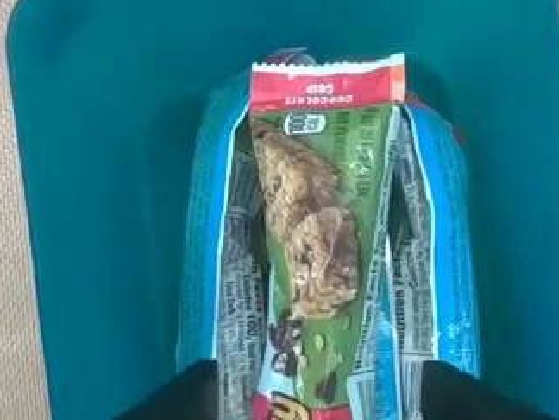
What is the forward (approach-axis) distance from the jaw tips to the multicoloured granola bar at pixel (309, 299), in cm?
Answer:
I'd say 4.2 centimeters.
